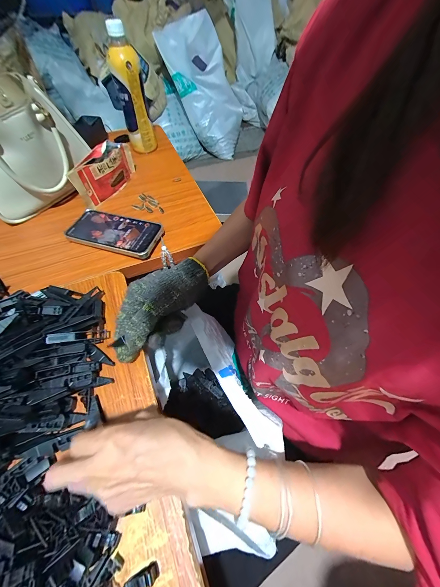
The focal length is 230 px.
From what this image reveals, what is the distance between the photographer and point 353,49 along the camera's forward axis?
14.2cm

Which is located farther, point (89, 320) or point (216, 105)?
point (216, 105)

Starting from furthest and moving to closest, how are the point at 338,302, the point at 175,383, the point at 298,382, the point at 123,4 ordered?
the point at 123,4
the point at 175,383
the point at 298,382
the point at 338,302

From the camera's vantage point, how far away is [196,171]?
155.8 centimetres

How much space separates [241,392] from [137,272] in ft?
0.895

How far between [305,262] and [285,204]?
53 millimetres

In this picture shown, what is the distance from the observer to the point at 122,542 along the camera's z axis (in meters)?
0.221

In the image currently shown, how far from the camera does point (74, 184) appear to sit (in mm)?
415

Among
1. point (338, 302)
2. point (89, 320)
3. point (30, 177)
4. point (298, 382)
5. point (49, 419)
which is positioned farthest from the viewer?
point (30, 177)

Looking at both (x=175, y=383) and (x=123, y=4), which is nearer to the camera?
(x=175, y=383)

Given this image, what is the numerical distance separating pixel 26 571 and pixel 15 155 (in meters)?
0.513

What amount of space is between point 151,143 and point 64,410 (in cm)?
59.2

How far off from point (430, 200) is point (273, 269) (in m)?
0.112

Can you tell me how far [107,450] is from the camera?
0.184 meters

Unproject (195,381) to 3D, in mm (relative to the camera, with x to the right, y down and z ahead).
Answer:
(-56, 201, 521)

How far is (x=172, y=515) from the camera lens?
233 mm

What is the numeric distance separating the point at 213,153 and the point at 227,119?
0.719 feet

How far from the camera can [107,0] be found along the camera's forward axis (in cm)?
140.8

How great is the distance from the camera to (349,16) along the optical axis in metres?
0.139

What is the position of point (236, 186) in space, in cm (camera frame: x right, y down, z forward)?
(9.0, -58.6, 124.4)

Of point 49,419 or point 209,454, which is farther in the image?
point 49,419

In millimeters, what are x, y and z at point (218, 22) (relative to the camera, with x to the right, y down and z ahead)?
(-12, -1839, 1543)

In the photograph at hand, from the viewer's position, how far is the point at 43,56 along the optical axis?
1219mm
